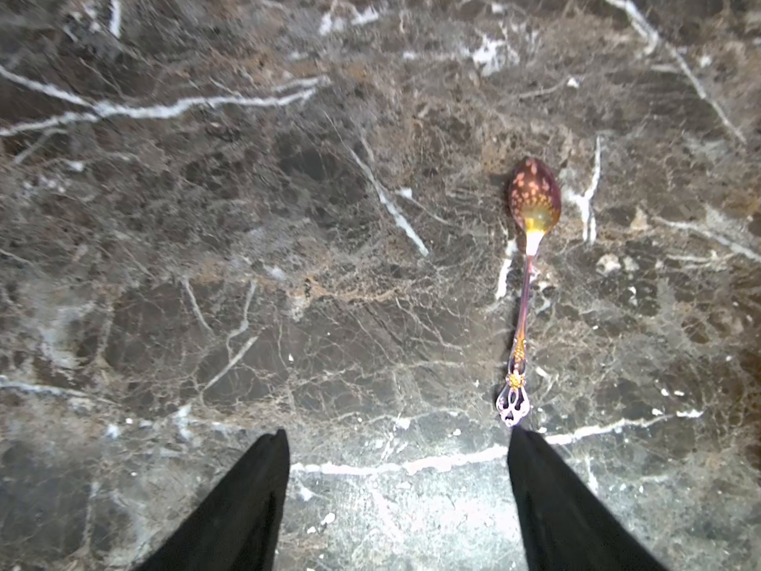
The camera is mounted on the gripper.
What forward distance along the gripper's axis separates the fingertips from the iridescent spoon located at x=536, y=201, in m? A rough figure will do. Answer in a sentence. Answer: The forward offset of the iridescent spoon located at x=536, y=201 from the gripper's fingertips along the gripper's pointing direction is 0.15 meters.
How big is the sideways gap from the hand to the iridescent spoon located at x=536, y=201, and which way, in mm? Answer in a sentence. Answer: Taken left-right from the claw, the iridescent spoon located at x=536, y=201 is located 93 millimeters to the right.
